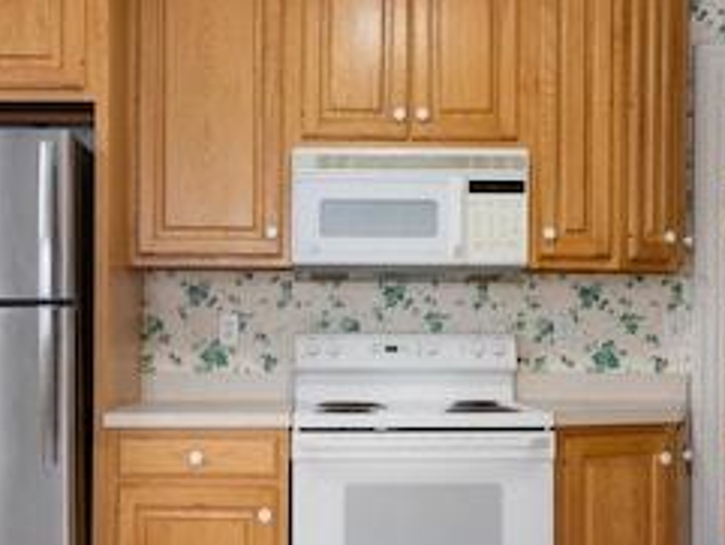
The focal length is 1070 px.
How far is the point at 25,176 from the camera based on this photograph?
2.76 meters

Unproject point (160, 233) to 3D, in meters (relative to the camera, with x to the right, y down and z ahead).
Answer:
(-0.62, -0.12, 3.27)

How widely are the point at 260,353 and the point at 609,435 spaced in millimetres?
1170

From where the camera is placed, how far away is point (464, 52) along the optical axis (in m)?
3.34

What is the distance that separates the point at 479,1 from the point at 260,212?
0.93 metres

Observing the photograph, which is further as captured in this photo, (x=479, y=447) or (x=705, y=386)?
(x=705, y=386)

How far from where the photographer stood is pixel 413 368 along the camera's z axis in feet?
11.6

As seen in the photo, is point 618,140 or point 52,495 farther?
point 618,140

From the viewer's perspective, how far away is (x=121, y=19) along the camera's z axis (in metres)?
3.20

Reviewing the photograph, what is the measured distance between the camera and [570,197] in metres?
3.32

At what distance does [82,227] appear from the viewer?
2.99m

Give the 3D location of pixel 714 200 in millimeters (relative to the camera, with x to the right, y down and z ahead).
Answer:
(1163, -232, 3611)

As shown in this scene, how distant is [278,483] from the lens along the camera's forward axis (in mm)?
2961

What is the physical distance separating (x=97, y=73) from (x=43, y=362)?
0.85 metres

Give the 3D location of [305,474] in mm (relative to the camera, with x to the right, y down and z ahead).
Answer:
(-161, 564, 2933)

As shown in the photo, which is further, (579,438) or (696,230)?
(696,230)

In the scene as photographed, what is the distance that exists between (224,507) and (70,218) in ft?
2.95

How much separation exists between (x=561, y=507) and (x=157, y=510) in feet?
3.76

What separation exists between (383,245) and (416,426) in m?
0.62

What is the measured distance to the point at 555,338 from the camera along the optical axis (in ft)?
11.9

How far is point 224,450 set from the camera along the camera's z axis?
9.71 feet
